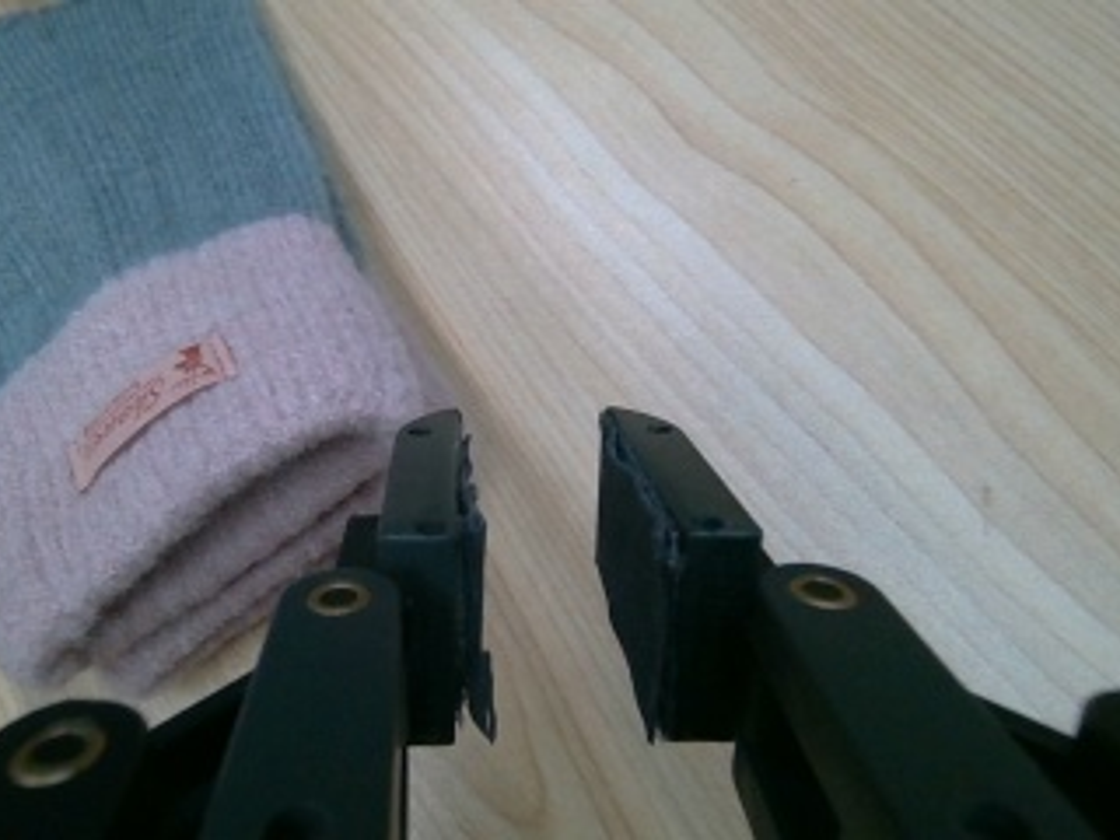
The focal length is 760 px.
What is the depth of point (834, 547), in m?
0.14
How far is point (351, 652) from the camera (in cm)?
6.2
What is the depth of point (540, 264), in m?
0.17
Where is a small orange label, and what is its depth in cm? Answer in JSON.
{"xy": [197, 365], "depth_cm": 12.8}
